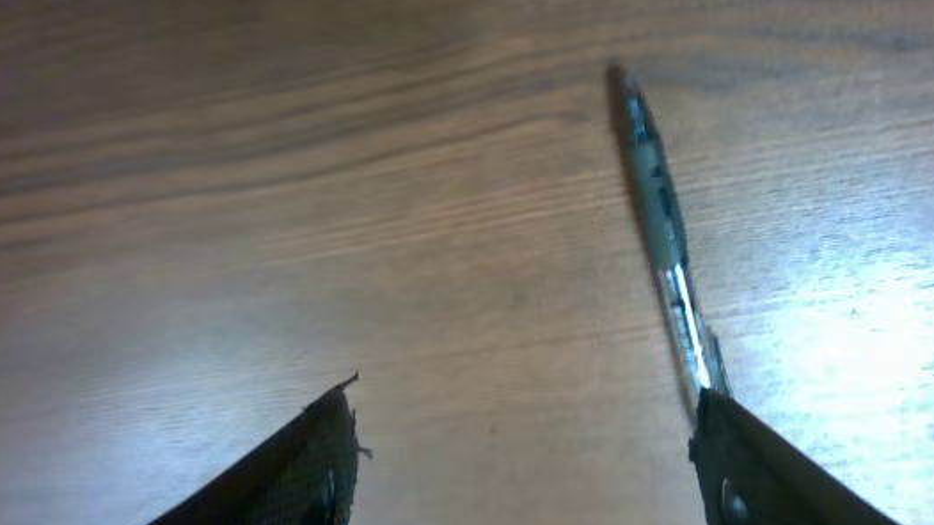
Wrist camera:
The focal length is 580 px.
State the lateral offset of the grey pen at <647, 167> with respect to the gripper tips. [m] No need to be exact.
=> 0.04 meters right.
fingertips to the grey pen at <647, 167>, forward component along the gripper's pointing direction only? [m] No need to be exact.
=> 0.09 meters.
